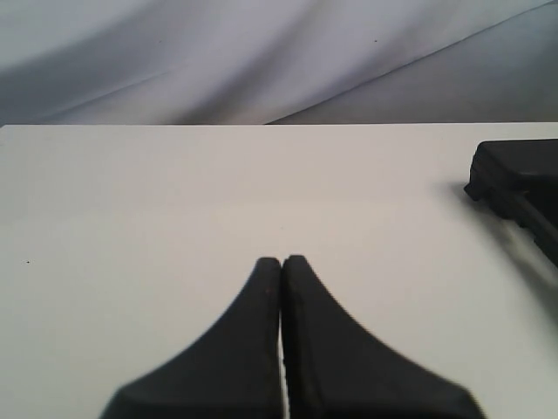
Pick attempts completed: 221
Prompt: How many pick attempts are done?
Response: 221 pick attempts have been completed.

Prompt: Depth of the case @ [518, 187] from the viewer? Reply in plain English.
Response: 43.1 cm or so.

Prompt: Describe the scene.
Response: A pale, mostly bare tabletop stretches out in front of dark gripper fingers at the bottom of the view. A black object sits at the right edge, partly out of frame. Grey fabric hangs behind the table.

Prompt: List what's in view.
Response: Pale table, black object, grey fabric, dark gripper fingers

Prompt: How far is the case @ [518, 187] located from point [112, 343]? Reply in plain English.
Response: roughly 39.8 cm

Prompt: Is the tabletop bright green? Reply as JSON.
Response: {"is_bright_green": false, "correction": "The tabletop is pale, close to white."}

